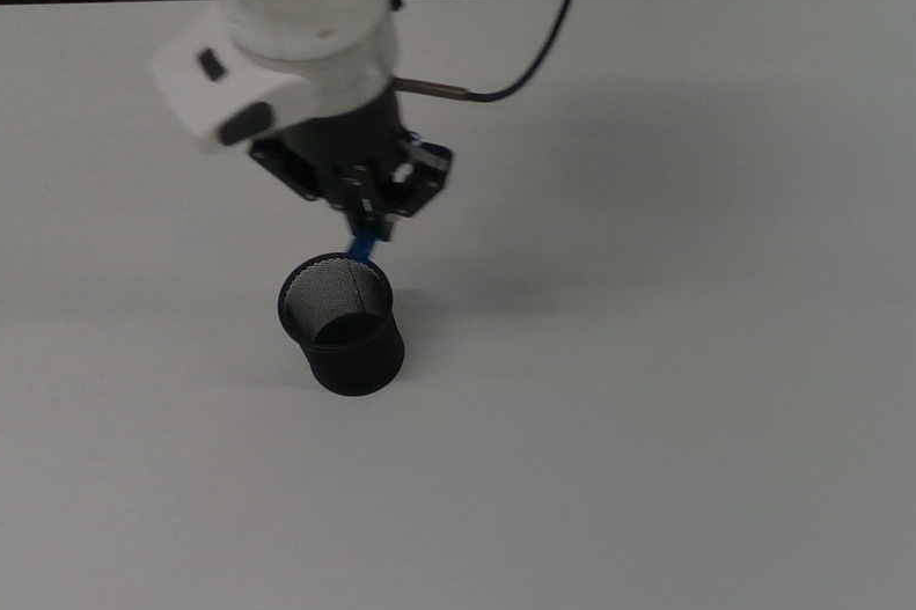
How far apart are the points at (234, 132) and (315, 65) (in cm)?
5.9
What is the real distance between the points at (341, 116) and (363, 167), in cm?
6.7
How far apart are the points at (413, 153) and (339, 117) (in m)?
0.079
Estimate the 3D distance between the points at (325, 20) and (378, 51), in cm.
4.4
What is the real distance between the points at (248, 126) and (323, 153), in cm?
6.6
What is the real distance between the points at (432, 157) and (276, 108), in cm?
13.3
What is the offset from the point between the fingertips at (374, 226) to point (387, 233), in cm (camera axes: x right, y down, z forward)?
1.2, 0.7, -1.3
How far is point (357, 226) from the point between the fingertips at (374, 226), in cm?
1.9
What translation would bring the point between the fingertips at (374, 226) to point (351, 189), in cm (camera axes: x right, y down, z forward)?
-0.7, -2.0, -4.1
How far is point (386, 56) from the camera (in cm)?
56.5
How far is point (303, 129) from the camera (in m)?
0.594
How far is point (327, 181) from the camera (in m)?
0.678
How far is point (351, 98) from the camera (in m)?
0.564
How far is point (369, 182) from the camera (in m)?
0.669
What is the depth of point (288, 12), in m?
0.500
